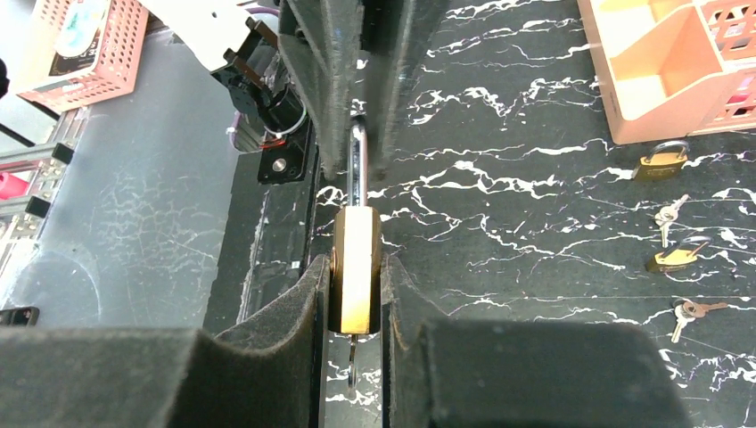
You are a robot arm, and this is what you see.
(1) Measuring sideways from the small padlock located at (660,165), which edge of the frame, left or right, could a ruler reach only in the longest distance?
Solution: Left.
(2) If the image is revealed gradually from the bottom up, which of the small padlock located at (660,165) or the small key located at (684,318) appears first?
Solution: The small key.
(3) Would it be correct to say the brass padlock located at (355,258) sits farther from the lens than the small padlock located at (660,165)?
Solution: No.
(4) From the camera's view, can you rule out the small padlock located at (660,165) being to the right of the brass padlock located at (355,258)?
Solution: No.
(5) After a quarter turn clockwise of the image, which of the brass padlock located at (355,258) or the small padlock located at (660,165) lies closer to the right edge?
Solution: The small padlock.
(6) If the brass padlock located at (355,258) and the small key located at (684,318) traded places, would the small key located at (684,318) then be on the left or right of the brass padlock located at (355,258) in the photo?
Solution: Left.
